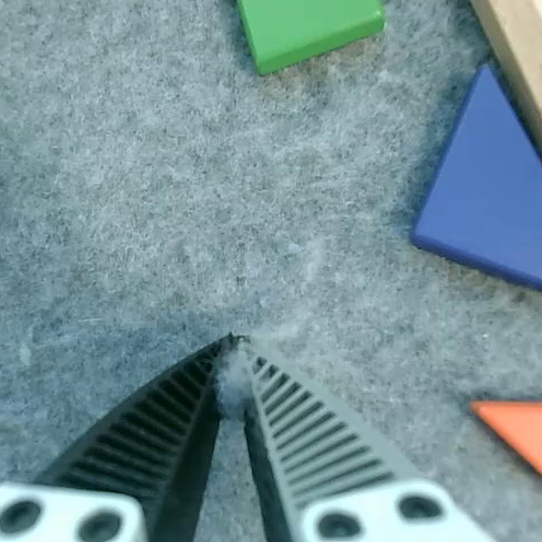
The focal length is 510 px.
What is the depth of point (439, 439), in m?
0.124
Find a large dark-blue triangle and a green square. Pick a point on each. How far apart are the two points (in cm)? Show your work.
Large dark-blue triangle: at (496, 217), depth: about 11.8 cm
Green square: at (288, 31), depth: about 13.2 cm
Difference in the image plane: about 6.8 cm
Depth difference = 13.2 - 11.8 = 1.4 cm
Straight-line distance = sqrt(difference in the image plane^2 + depth difference^2) = sqrt(6.8^2 + 1.4^2) = 6.9 cm
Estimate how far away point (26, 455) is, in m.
0.142
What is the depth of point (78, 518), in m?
0.070
